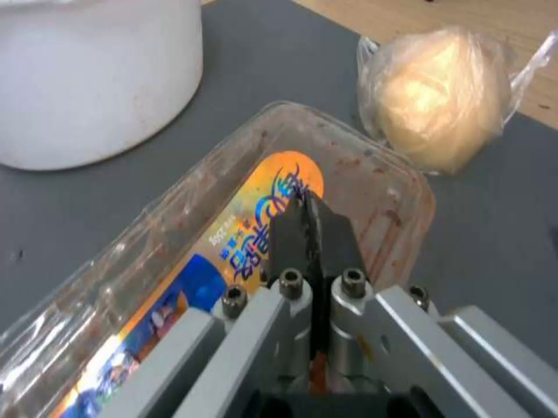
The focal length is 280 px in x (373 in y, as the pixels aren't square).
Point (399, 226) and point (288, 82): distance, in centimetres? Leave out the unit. 15.6
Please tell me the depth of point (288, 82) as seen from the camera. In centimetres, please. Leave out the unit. 27.3
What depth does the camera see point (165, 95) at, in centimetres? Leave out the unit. 23.1
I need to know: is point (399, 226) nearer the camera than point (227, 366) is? no
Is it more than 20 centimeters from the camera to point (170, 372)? no
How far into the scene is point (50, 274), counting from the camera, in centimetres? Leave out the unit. 17.3
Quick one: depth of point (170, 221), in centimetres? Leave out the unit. 18.3
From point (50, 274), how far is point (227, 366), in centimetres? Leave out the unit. 17.3
